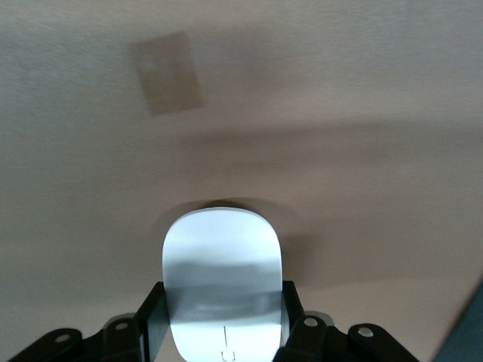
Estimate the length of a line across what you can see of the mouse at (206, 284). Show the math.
True size: about 5.9 cm
Edge pixels: (164, 284), (281, 284)
Size in pixels = 281 - 164 = 117 px
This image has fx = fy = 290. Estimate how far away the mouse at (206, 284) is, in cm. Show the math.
Depth = focal length * true size / size in pixels = 290 * 5.9 / 117 = 14.6 cm
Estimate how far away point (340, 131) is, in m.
0.131
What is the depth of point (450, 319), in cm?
18.0
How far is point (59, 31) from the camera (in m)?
0.114
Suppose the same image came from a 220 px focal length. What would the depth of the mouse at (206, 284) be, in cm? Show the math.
Depth = focal length * true size / size in pixels = 220 * 5.9 / 117 = 11.1 cm
